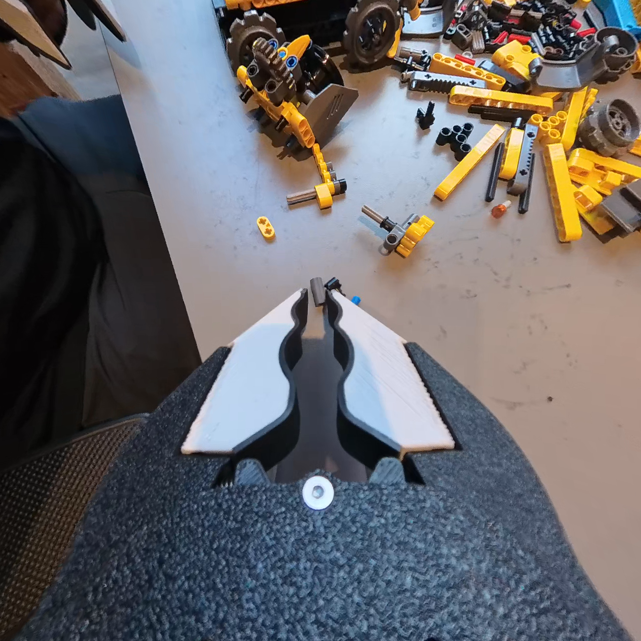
> Do you think the point at <302, 122> or the point at <13, 415> is closer to the camera?
the point at <302, 122>
> Compute the norm of the vector from the desk @ <451, 347> to the point at <552, 142>. Answer in millimetres.
162 millimeters
> Please tell me the depth of the point at <154, 285> as seen from the camera. Answer in millimetres.
263 millimeters
> Find the depth of the desk @ <451, 347>. Answer in millimetres.
153 millimeters
> Tell me the distance from the camera to the point at <240, 625>. Answer in millimetres.
37 millimeters
> If you stretched a string from the point at <553, 73> straight to the point at <302, 122>, how long would it be? Answer in millimetres.
186 millimeters
> Compute the norm of the vector from the point at <154, 285> to the point at <240, 625>. Answer in millimetres.
283 millimeters
